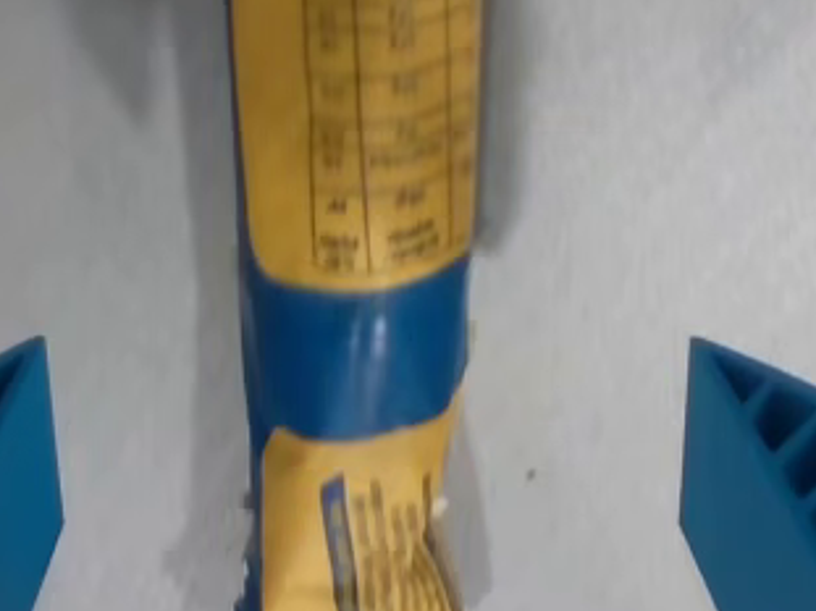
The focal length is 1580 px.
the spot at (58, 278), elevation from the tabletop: 0 centimetres
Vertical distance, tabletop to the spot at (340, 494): 3 centimetres
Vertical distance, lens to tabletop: 23 centimetres
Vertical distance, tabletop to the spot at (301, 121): 3 centimetres
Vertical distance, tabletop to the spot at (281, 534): 3 centimetres
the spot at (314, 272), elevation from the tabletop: 3 centimetres
